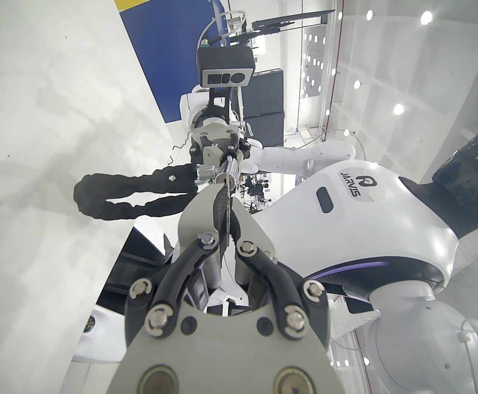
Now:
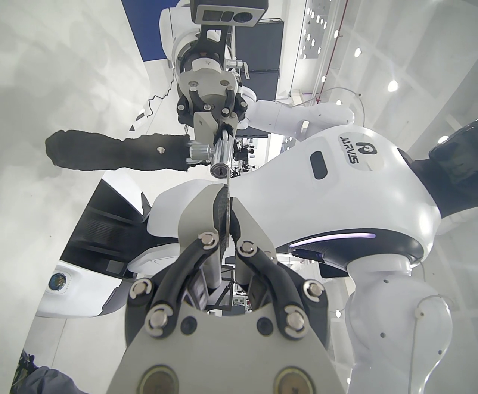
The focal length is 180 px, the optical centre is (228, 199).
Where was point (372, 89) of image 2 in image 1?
[378, 115]
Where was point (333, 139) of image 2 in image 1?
[334, 175]
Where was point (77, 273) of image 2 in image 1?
[105, 316]
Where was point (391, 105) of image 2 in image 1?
[401, 127]
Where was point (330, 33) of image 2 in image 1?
[328, 71]
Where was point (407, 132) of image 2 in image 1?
[423, 150]
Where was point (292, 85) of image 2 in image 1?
[298, 121]
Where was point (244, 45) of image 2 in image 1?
[250, 94]
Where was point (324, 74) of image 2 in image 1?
[328, 108]
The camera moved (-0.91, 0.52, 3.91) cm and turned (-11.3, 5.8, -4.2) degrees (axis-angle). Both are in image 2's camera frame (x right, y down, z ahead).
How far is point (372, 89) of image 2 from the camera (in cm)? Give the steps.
Same point in image 1: (378, 115)
Lens distortion: too large to triangulate
Estimated depth ≈ 404.2 cm
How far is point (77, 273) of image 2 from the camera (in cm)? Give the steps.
Same point in image 1: (105, 316)
Lens distortion: too large to triangulate
Estimated depth ≈ 52.3 cm
